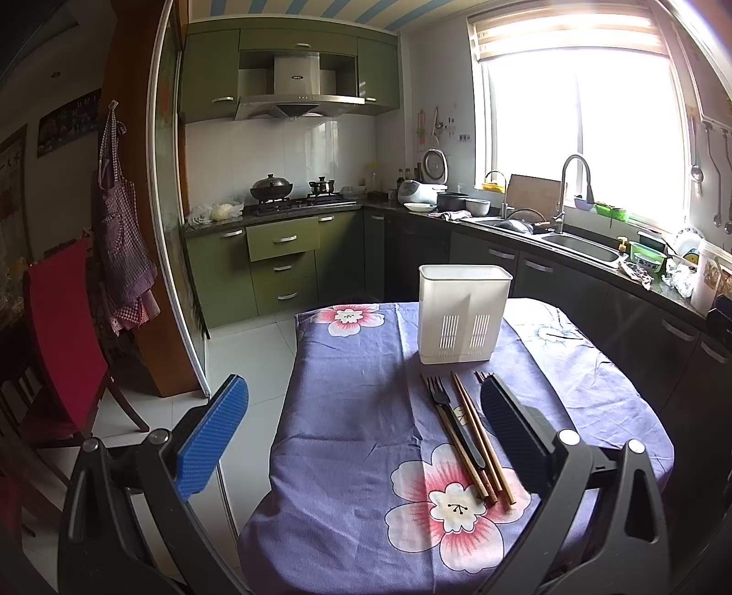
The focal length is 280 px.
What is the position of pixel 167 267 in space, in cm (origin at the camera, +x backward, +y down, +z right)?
(-99.9, -14.0, -84.6)

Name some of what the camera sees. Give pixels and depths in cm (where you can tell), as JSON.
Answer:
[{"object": "white slotted utensil holder", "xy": [464, 313], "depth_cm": 41.4}, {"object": "fork", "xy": [451, 417], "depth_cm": 34.8}, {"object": "sink", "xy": [580, 245], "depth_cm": 104.7}, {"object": "red chair", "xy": [64, 338]}, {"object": "stove", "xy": [292, 202], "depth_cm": 201.9}, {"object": "purple floral tablecloth", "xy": [357, 422], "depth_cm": 35.5}]

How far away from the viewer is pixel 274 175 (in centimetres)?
208.2

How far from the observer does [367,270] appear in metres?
2.174

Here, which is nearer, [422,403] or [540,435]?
[540,435]

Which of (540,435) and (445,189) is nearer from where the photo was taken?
(540,435)

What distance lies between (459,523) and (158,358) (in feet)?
4.919

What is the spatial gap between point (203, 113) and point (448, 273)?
6.768 ft

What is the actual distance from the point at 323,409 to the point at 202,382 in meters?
1.194

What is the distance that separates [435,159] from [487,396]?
196.8 centimetres

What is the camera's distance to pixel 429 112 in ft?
5.962

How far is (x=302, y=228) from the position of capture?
174.2cm

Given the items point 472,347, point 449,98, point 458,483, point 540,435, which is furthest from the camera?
point 449,98

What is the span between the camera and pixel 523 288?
100.1 cm

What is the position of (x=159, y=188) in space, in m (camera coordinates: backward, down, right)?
(-1.029, -0.543, -0.989)

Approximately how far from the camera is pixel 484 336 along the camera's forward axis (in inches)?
17.04

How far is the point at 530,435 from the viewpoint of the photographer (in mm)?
70

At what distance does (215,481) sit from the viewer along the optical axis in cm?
84.6
